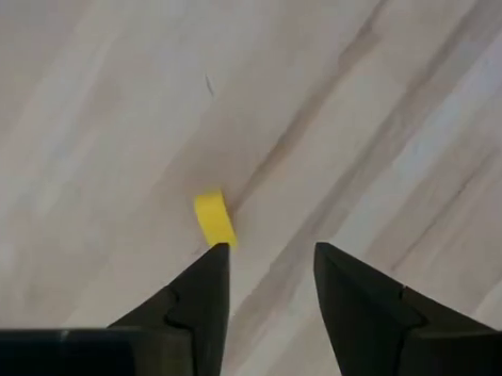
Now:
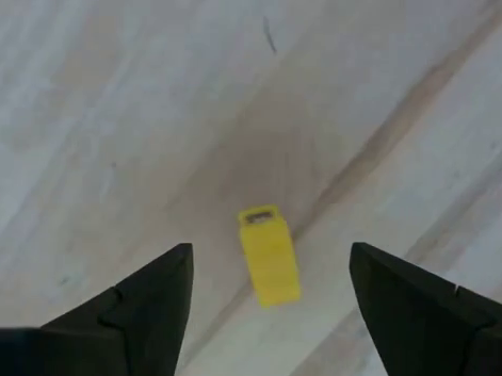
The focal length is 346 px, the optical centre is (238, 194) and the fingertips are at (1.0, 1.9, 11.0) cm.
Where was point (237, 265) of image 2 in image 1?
[194, 231]
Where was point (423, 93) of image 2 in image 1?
[307, 114]
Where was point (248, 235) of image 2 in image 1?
[201, 212]
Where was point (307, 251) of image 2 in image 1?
[243, 219]
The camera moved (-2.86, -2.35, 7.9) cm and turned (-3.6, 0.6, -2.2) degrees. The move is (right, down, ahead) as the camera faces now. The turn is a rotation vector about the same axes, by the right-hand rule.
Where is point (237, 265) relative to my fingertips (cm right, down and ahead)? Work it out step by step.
Same point in image 1: (194, 231)
Lens distortion: small
Corrected for the turn = (194, 231) rotated by (3.6, -0.6, 2.2) degrees = (190, 207)
Parallax in y = 207 − 265 = -58 px
Pixels from centre = 207 − 194 = 13 px
Depth = (focal length × move down − pixels from centre × move ahead) ÷ parallax = (346 × (-2.35) − 13 × 7.9) ÷ (-58) = (-813.1 − 102.7) ÷ (-58) = -915.8 ÷ (-58) = 15.8 cm
Right of the camera = (x − centre x) × depth ÷ focal length = (237 − 238) × 15.8 ÷ 346 = 0.0 cm
Down from the camera = (y − centre y) × depth ÷ focal length = (265 − 194) × 15.8 ÷ 346 = 3.2 cm
Offset = (right, down, depth) − fingertips = (0.0, 3.2, 15.8) − (1.0, 1.9, 11.0) = (-1.0, 1.3, 4.8) cm
Is that point where the fingertips would close? no
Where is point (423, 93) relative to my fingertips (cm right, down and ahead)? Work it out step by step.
Same point in image 1: (307, 114)
Lens distortion: small
Corrected for the turn = (307, 114) rotated by (3.6, -0.6, 2.2) degrees = (308, 94)
Parallax in x = 308 − 423 = -115 px
Pixels from centre = 308 − 238 = 70 px
Depth = (focal length × move right − pixels from centre × move ahead) ÷ parallax = (346 × (-2.86) − 70 × 7.9) ÷ (-115) = (-989.56 − 553) ÷ (-115) = -1542.56 ÷ (-115) = 13.4 cm
Right of the camera ≈ 7.3 cm
Down from the camera ≈ -4.0 cm
Offset = (right, down, depth) − fingertips = (7.3, -4.0, 13.4) − (1.0, 1.9, 11.0) = (6.3, -5.9, 2.4) cm
Is that point where the fingertips would close? no
